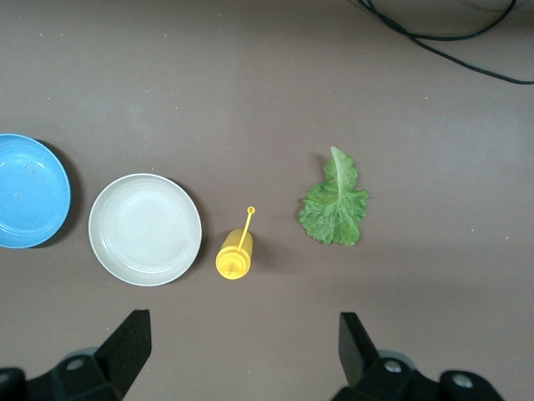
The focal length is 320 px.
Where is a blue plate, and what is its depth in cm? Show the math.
Location: (34, 180)
Opposite edges: (35, 140), (35, 245)
Size in the image = 245 - 140 = 105 px
Physical size ~ 18.2 cm
Depth = focal length * physical size / size in the image = 320 * 18.2 / 105 = 55.5 cm
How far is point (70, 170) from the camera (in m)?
0.573
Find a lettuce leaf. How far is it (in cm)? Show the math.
Location: (332, 212)
Opposite edges: (319, 240), (357, 171)
Size in the image = sqrt((357 - 319)**2 + (240 - 171)**2) = 79 px
Physical size ~ 13.6 cm
Depth = focal length * physical size / size in the image = 320 * 13.6 / 79 = 55.1 cm
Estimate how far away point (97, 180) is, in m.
0.575
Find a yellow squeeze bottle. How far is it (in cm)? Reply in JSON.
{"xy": [232, 262], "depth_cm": 43.2}
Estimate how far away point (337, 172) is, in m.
0.533
